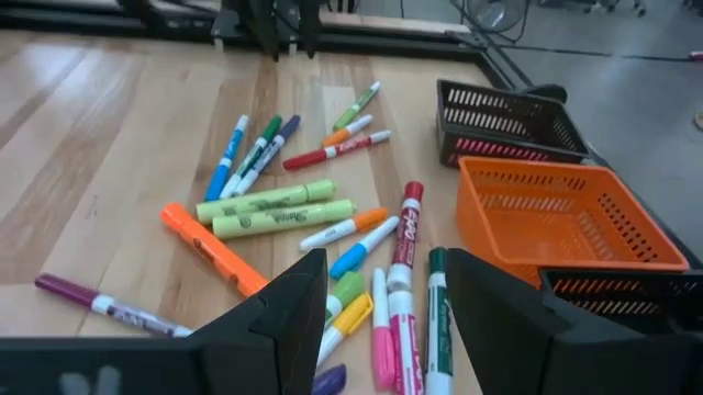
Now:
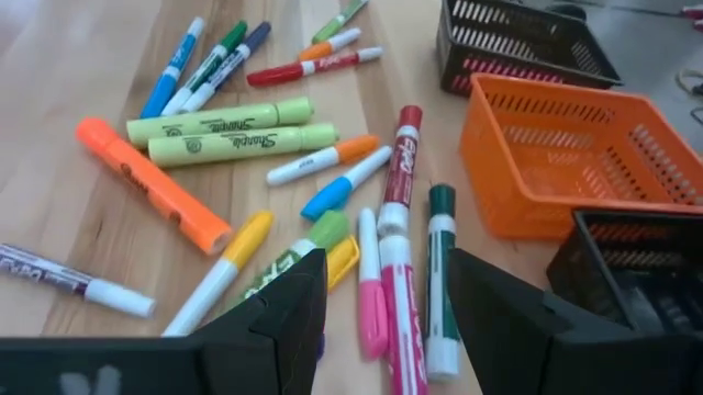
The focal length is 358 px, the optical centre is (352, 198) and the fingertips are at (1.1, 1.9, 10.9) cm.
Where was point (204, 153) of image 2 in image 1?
[253, 227]
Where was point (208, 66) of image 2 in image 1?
[253, 155]
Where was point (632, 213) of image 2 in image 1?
[588, 270]
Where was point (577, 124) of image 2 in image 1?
[553, 192]
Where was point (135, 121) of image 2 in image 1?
[202, 204]
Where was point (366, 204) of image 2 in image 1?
[378, 265]
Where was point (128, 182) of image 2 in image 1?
[198, 253]
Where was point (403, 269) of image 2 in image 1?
[407, 318]
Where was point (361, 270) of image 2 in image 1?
[374, 319]
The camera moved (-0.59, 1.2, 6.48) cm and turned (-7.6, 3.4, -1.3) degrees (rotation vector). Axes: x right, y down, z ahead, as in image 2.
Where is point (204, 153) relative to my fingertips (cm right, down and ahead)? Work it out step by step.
Same point in image 1: (253, 227)
Lens distortion: small
Without the rotation = (253, 227) rotated by (7.6, -3.4, 1.3) degrees = (230, 177)
Shift in x = 230 − 204 = 26 px
Pixels from centre = 230 − 352 = -122 px
Depth = (focal length × move right − pixels from centre × move ahead) ÷ shift = (358 × (-0.59) − (-122) × 6.48) ÷ 26 = (-211.22 − (-790.56)) ÷ 26 = 579.34 ÷ 26 = 22.3 cm
Right of the camera = (x − centre x) × depth ÷ focal length = (204 − 352) × 22.3 ÷ 358 = -9.2 cm
Down from the camera = (y − centre y) × depth ÷ focal length = (153 − 198) × 22.3 ÷ 358 = -2.8 cm
From the fingertips = (right, down, depth) − fingertips = (-9.2, -2.8, 22.3) − (1.1, 1.9, 10.9) = (-10.3, -4.7, 11.4) cm
If I closed now, would that point be between the fingertips? no
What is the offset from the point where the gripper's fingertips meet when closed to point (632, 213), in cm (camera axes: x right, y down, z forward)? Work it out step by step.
Same point in image 1: (588, 270)
Lens distortion: small
Without the rotation = (588, 270) rotated by (7.6, -3.4, 1.3) degrees = (554, 225)
Shift in x = 554 − 632 = -78 px
Pixels from centre = 554 − 352 = 202 px
Depth = (focal length × move right − pixels from centre × move ahead) ÷ shift = (358 × (-0.59) − 202 × 6.48) ÷ (-78) = (-211.22 − 1308.96) ÷ (-78) = -1520.18 ÷ (-78) = 19.5 cm
Right of the camera ≈ 15.5 cm
Down from the camera ≈ 0.8 cm
From the fingertips = (right, down, depth) − fingertips = (15.5, 0.8, 19.5) − (1.1, 1.9, 10.9) = (14.4, -1.1, 8.6) cm
If I closed now, would that point be between the fingertips? no
